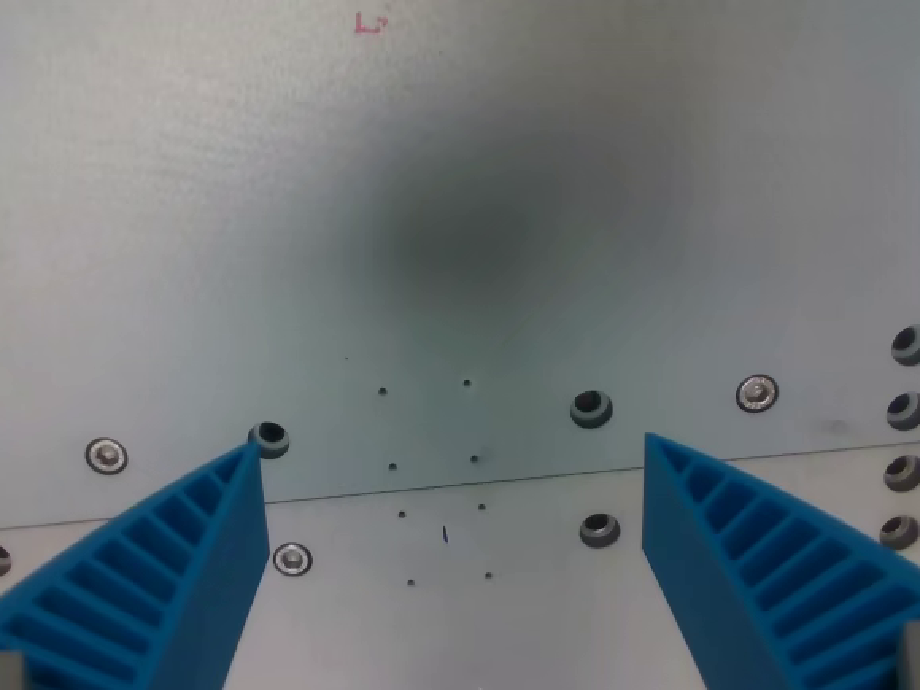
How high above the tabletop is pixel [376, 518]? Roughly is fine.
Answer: About 0 cm.
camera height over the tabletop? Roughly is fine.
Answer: About 38 cm.
